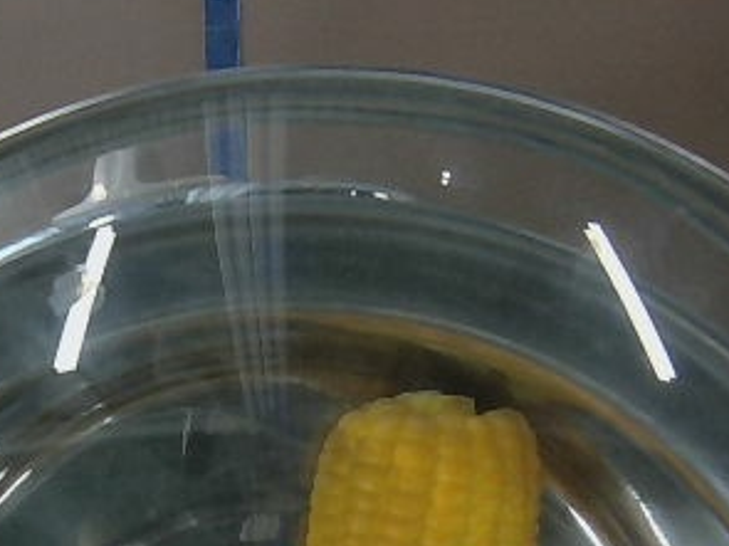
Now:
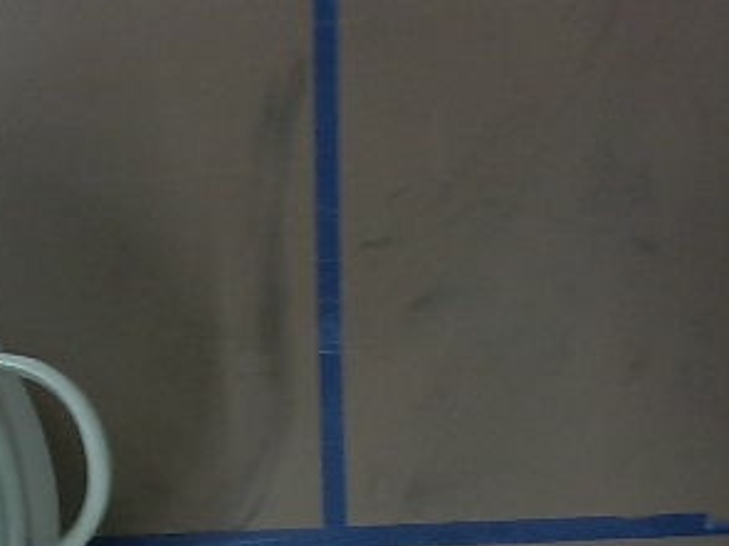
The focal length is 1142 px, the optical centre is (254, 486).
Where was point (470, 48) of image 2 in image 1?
out of view
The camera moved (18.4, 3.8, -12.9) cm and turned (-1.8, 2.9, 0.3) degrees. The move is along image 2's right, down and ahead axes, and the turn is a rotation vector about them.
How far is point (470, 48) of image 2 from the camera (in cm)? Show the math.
Match in image 1: out of view, so can't triangulate
Depth ≈ 44.8 cm
